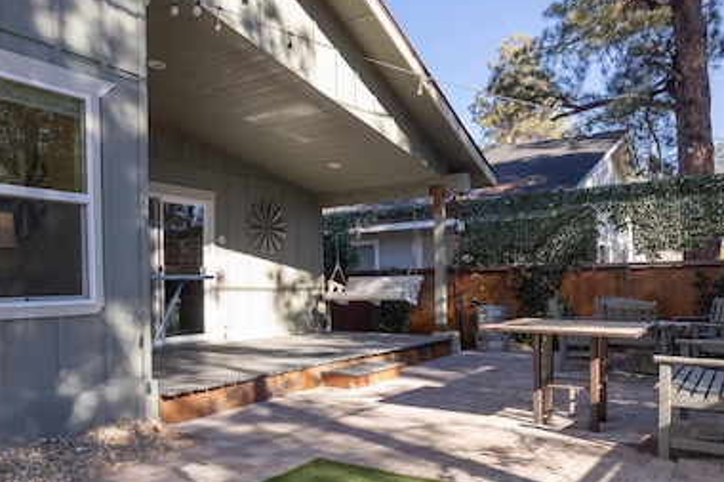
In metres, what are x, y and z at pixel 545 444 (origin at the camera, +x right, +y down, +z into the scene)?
(1.26, 1.39, 4.12)

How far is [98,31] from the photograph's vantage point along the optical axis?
435 centimetres

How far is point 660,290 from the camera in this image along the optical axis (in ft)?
28.9

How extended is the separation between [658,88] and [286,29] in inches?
325

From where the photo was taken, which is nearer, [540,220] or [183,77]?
[183,77]

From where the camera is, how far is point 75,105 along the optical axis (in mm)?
4226

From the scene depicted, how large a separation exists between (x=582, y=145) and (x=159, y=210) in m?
10.9

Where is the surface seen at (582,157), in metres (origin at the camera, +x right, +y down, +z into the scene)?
(5.18, -1.97, 14.02)

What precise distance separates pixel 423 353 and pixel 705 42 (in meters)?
7.31

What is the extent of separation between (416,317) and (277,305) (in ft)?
8.26

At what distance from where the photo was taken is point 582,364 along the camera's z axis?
284 inches

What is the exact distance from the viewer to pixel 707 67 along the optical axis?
33.8ft

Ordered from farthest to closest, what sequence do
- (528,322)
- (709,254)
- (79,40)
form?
(709,254), (528,322), (79,40)

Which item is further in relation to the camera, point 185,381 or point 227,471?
point 185,381

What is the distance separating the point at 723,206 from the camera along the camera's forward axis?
888cm

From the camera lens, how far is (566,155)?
14.5 metres

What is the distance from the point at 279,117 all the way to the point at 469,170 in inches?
136

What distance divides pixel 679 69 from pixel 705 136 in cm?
128

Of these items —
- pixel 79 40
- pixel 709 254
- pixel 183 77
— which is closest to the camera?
pixel 79 40

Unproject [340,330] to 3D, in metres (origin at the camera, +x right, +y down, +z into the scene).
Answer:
(-0.40, 1.69, 11.47)

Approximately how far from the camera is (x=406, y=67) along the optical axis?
23.9 ft

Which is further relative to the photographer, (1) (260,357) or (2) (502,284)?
(2) (502,284)

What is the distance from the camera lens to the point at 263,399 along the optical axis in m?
5.75
